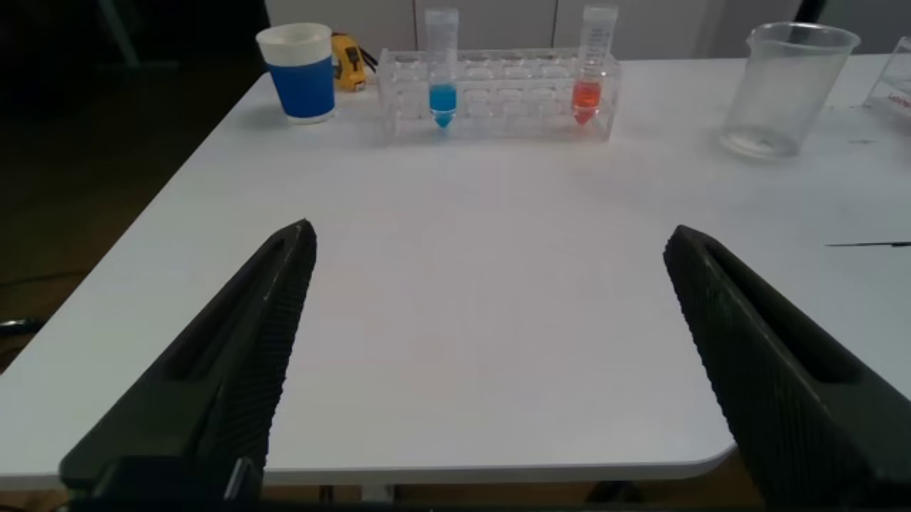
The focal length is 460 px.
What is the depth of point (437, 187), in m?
0.418
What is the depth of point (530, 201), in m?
0.397
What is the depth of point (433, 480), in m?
0.227
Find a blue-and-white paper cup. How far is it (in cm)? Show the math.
Pixel: (295, 44)
Edges: (271, 74), (332, 71)
Apparent size = sqrt((332 - 271)**2 + (74 - 71)**2) = 61 px
Real size ~ 6.4 cm
Depth = focal length * real size / apparent size = 460 * 6.4 / 61 = 48.3 cm
